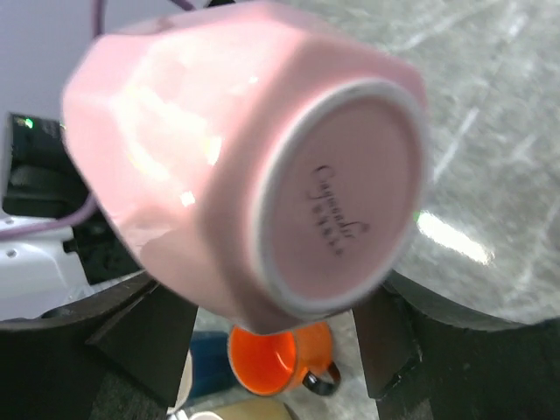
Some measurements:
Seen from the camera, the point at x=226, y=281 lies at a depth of 0.057 m.
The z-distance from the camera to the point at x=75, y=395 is 0.064 m.
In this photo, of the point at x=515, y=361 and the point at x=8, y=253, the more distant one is the point at x=8, y=253.
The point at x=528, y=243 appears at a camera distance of 0.315 m.
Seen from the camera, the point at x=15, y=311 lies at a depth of 0.278 m.
